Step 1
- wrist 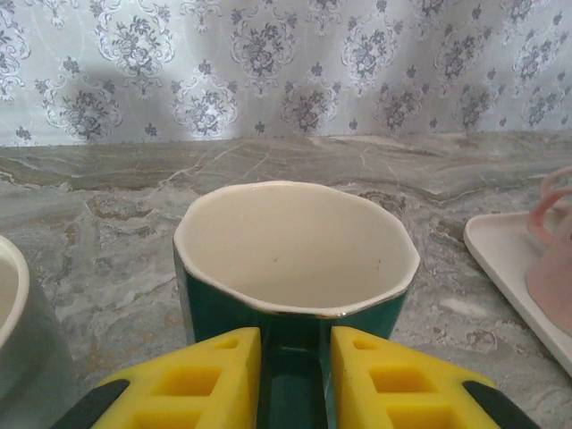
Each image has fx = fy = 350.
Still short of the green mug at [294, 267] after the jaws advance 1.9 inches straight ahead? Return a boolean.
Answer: true
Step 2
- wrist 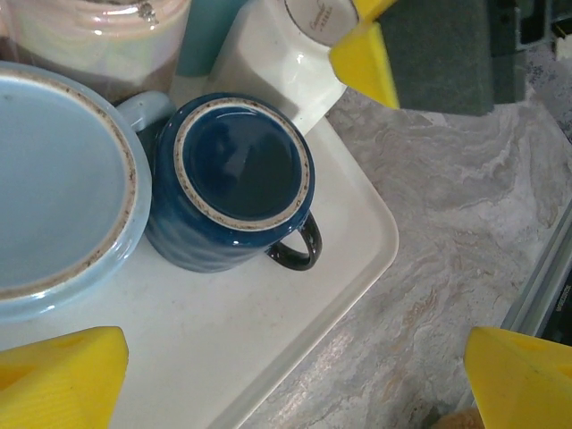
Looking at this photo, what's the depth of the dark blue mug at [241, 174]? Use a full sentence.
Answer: The depth at the dark blue mug at [241, 174] is 6.8 inches.
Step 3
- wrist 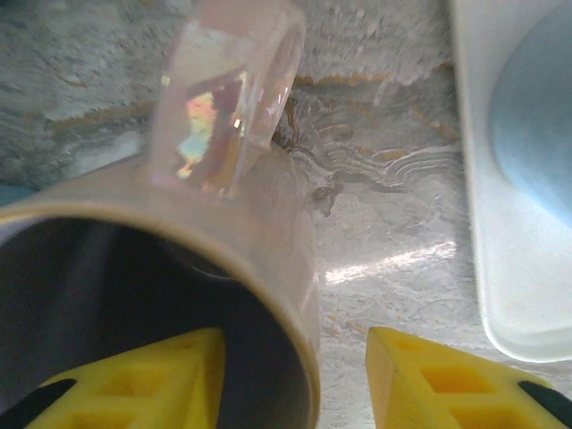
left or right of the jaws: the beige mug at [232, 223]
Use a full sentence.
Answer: Aligning the TCP with the beige mug at [232, 223] requires a shift to the left.
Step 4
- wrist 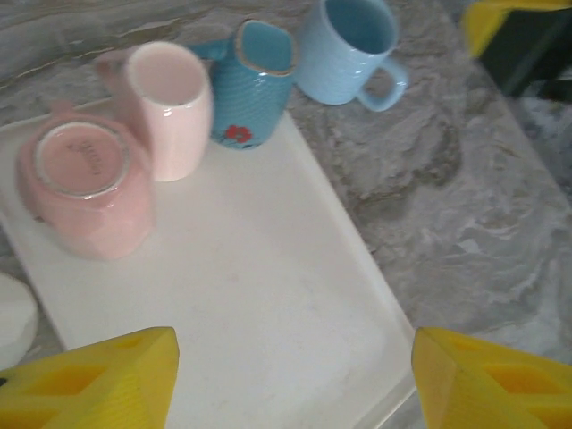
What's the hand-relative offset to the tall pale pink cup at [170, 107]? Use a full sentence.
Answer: In the tool frame, the tall pale pink cup at [170, 107] is offset from the fingertips by 3.3 inches to the left, 1.4 inches up and 6.7 inches forward.
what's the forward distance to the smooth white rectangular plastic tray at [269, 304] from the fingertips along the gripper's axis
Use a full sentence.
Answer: Only counting the approach direction, the smooth white rectangular plastic tray at [269, 304] is forward of the fingertip plane by 7.5 inches.
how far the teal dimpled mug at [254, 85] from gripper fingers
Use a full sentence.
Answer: The Euclidean distance from the gripper fingertips to the teal dimpled mug at [254, 85] is 9.0 inches.
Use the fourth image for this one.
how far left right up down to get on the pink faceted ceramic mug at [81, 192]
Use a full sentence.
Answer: Aligning the claw with the pink faceted ceramic mug at [81, 192] in the end effector's frame takes 4.6 inches to the left and 0.0 inches up.
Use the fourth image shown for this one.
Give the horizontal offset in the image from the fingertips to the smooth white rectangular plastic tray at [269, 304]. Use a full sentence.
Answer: The left-right offset of the smooth white rectangular plastic tray at [269, 304] with respect to the end effector is 0.9 inches to the left.
